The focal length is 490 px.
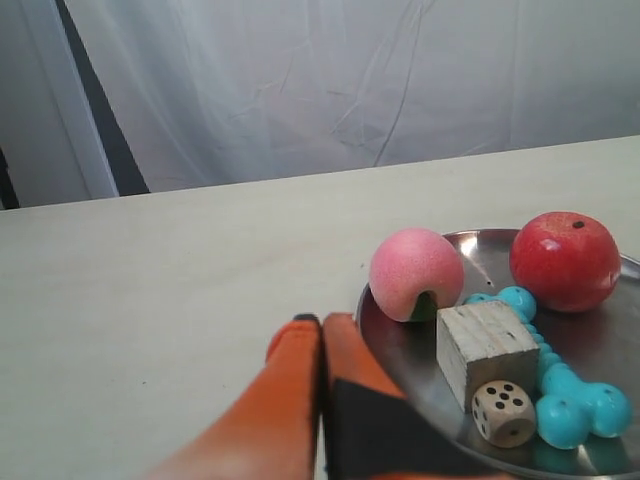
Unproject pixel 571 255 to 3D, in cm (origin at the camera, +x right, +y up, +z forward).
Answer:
(19.0, -2.8, 37.4)

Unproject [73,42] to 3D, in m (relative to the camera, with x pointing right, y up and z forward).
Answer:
(-0.428, 0.307, 0.871)

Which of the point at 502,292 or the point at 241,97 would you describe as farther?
the point at 241,97

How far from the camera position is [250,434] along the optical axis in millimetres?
68

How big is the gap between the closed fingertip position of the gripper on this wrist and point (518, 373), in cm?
23.8

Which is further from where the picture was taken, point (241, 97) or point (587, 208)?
point (241, 97)

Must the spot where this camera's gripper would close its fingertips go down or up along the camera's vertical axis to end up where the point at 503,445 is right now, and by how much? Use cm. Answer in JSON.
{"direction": "down", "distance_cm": 10.4}

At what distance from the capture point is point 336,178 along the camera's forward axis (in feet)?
2.25

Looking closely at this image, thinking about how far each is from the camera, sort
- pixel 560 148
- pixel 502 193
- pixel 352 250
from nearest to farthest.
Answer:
pixel 352 250, pixel 502 193, pixel 560 148

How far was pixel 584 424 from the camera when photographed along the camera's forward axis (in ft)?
0.93

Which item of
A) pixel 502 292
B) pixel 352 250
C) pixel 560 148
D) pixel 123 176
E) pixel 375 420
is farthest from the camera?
pixel 123 176

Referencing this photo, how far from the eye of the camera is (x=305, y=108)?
80.2 cm

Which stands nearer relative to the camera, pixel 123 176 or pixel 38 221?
pixel 38 221

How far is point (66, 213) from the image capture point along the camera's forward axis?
667 mm

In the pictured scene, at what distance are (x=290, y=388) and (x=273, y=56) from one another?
73.5cm

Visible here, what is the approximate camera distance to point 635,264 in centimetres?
43.1

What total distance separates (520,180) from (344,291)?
0.31 m

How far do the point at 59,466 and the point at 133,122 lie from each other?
59.8cm

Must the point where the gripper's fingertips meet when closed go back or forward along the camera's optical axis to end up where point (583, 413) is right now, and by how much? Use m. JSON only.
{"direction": "forward", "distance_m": 0.166}

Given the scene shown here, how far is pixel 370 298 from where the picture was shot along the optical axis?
424 millimetres

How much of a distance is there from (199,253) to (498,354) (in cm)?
34.4

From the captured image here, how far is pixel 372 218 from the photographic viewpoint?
577 mm

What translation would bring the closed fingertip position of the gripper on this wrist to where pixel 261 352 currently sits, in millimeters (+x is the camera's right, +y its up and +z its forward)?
(-48, -78, 283)

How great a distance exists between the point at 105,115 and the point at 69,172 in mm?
155

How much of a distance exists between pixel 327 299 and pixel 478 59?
51.5cm

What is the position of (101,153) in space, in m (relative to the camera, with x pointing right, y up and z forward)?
(-0.428, 0.127, 0.979)

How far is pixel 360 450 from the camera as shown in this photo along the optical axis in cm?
6.5
